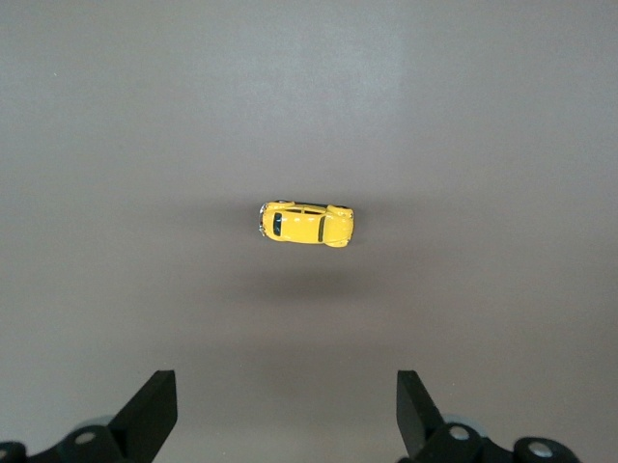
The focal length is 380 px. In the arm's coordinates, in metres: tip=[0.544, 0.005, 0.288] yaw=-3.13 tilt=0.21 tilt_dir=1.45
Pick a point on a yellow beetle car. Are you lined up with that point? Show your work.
Yellow beetle car: at (286, 221)
Spot straight below the gripper: (308, 223)
Error right in the picture ≈ -0.025 m
Error up in the picture ≈ 0.002 m
Picture right, in the arm's axes = (cos(yaw), sin(yaw)) = (cos(-3.13), sin(-3.13)) = (-1.000, -0.012)
Picture up, in the arm's axes = (-sin(yaw), cos(yaw)) = (0.012, -1.000)
Move = error right * picture right + error up * picture up = -0.025 * (-1.000, -0.012) + 0.002 * (0.012, -1.000) = (0.025, -0.002) m
Target = tip + move = (0.544, 0.005) + (0.025, -0.002) = (0.569, 0.003) m
Distance to move = sqrt(0.025^2 + (-0.002)^2) = 0.025 m
Lined up (within 0.02 m)? 0.025 >= 0.02, so no
